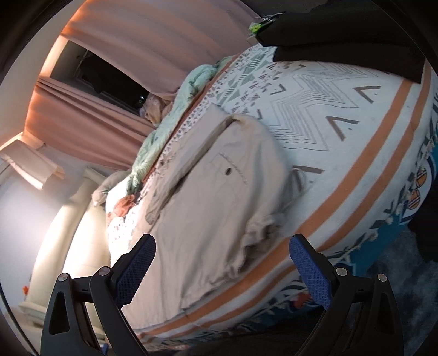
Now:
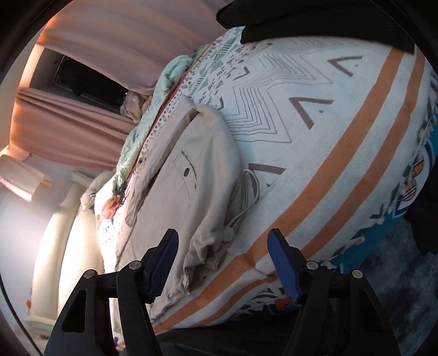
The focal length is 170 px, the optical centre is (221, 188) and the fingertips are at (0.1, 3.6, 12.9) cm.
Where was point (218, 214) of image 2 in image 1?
[275, 201]
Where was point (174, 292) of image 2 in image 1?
[220, 276]
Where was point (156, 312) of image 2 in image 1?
[190, 300]
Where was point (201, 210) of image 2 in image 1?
[253, 201]
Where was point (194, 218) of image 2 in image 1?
[248, 206]
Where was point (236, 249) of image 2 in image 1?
[285, 231]
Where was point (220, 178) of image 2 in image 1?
[272, 175]
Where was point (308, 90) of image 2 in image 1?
[340, 111]
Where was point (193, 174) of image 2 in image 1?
[237, 173]
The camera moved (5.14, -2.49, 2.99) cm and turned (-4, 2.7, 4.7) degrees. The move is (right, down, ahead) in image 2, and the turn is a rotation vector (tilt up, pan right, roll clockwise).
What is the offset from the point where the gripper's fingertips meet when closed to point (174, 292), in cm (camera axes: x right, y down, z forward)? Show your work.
Same point in image 1: (220, 276)
Lens distortion: too large to triangulate
Depth by eye ≈ 16.1 cm
Right of the camera ≈ -5.3 cm
Down from the camera ≈ 11.8 cm
From the fingertips = (right, down, depth) - fingertips = (-5.3, 11.8, 16.1) - (0.1, 3.6, 12.9) = (-5.4, 8.2, 3.2) cm
If I closed now, would that point be between the fingertips? no
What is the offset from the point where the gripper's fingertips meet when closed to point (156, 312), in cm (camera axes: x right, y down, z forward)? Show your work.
Same point in image 1: (190, 300)
Lens distortion: too large to triangulate
Depth by eye ≈ 18.2 cm
Right of the camera ≈ -9.4 cm
Down from the camera ≈ 17.8 cm
From the fingertips = (right, down, depth) - fingertips = (-9.4, 17.8, 18.2) - (0.1, 3.6, 12.9) = (-9.5, 14.2, 5.3) cm
If I closed now, would that point be between the fingertips? no
